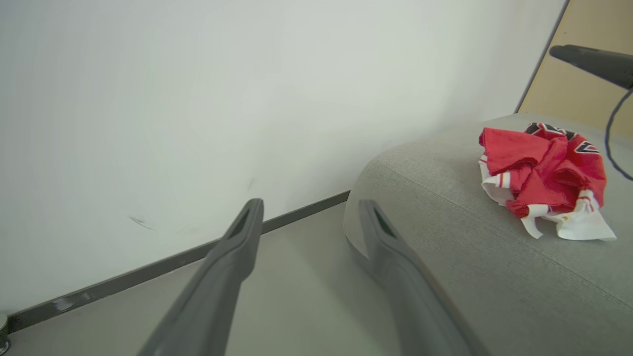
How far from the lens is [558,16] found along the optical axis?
1.328 meters

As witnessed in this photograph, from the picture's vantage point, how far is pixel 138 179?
491 mm

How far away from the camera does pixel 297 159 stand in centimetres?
71.9

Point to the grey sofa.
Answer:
(445,257)

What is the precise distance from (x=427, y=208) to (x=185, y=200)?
0.538 m

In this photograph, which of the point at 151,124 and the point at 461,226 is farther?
the point at 151,124

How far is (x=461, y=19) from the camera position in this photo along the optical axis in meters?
0.817

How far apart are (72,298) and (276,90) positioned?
0.673 meters

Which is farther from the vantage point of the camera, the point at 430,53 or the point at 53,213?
the point at 430,53

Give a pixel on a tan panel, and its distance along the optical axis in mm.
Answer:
[583,99], 1339 mm

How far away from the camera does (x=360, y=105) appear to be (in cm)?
75.8

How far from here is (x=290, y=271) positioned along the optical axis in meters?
0.675

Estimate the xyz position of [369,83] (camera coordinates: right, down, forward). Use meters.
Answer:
(0.159, -0.322, 0.733)

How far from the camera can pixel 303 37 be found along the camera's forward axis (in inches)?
21.58

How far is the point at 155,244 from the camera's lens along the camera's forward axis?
578mm

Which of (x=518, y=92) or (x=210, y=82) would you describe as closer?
(x=210, y=82)

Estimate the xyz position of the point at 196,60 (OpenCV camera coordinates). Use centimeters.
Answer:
(-23.6, -24.9, 45.3)

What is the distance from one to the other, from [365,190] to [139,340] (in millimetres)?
574

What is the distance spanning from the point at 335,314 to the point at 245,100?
553mm
